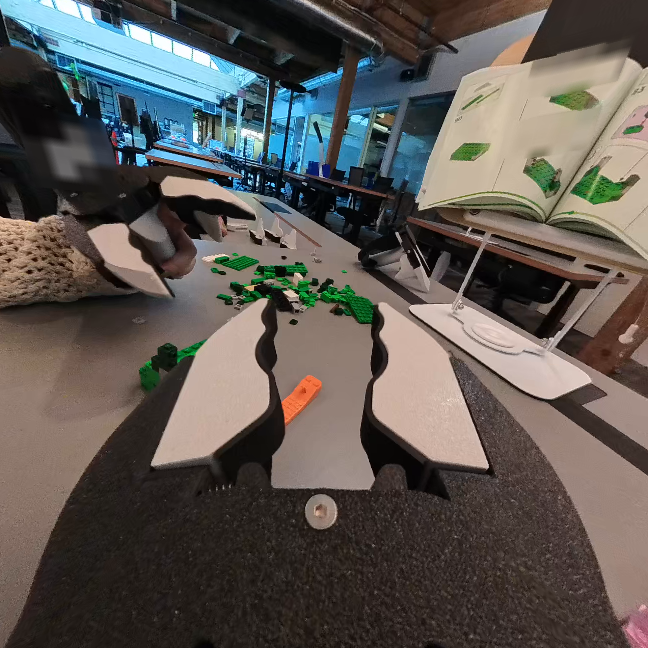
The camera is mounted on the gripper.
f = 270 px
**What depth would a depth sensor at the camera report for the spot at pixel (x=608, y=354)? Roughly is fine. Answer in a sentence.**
The range from the camera to the spot at pixel (x=608, y=354) is 1.8 m.

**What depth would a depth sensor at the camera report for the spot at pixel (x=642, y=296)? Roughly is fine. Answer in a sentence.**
The range from the camera to the spot at pixel (x=642, y=296) is 1.7 m.

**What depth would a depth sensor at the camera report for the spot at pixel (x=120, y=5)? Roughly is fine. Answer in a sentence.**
The range from the camera to the spot at pixel (x=120, y=5) is 4.8 m.

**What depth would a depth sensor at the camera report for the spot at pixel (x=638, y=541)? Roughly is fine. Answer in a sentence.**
The range from the camera to the spot at pixel (x=638, y=541) is 0.2 m.

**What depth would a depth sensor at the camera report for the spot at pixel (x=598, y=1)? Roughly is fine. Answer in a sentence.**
The range from the camera to the spot at pixel (x=598, y=1) is 0.3 m.

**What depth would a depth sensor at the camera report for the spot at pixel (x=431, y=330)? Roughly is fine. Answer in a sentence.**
The range from the camera to the spot at pixel (x=431, y=330) is 0.4 m.

